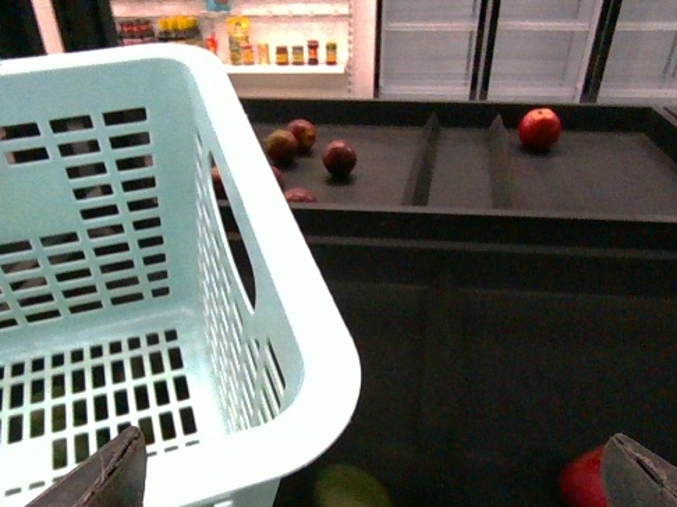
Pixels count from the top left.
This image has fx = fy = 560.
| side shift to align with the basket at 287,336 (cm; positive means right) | -2.2 |
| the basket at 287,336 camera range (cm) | 19.3 |
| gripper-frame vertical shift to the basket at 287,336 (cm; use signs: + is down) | 3.0 |
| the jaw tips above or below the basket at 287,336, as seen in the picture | below |
